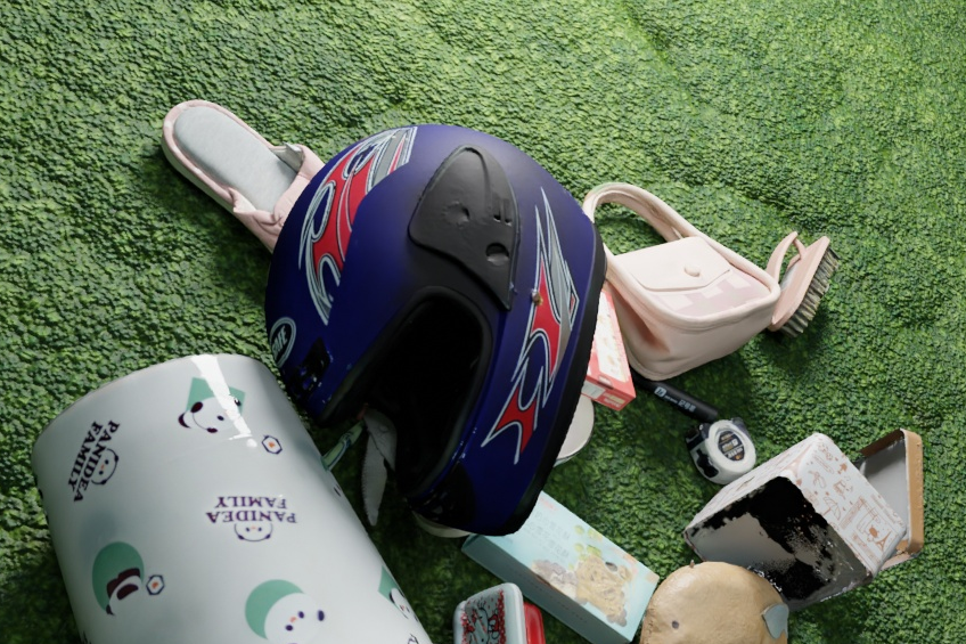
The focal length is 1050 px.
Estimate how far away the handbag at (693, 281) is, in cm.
114.5
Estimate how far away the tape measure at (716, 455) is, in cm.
110.6
